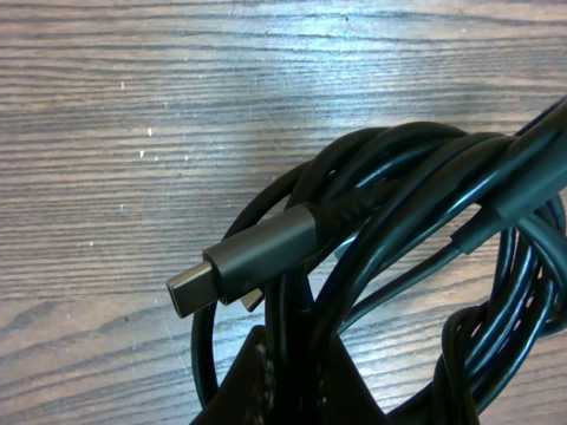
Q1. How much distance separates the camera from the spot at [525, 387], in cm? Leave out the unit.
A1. 21

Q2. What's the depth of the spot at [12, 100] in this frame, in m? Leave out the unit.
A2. 0.18

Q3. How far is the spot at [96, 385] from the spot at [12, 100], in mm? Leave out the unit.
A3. 148

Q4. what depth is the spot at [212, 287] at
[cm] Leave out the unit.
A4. 9

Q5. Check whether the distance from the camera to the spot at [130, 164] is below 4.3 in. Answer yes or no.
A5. No

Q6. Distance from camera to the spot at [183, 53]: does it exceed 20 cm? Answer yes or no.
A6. No

